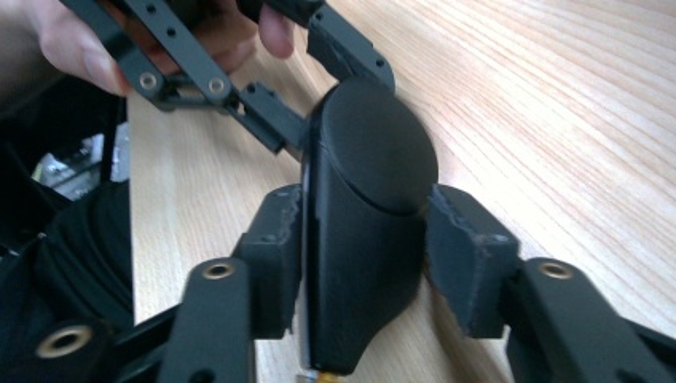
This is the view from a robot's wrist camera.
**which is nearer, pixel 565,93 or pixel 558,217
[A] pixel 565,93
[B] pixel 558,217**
[B] pixel 558,217

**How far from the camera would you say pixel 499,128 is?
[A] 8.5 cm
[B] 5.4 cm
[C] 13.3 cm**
[C] 13.3 cm

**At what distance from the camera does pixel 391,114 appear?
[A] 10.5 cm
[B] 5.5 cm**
[A] 10.5 cm

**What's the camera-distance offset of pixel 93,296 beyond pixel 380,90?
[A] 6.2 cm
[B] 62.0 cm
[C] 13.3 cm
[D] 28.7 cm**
[C] 13.3 cm

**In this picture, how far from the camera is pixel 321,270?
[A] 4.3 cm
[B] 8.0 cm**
[B] 8.0 cm

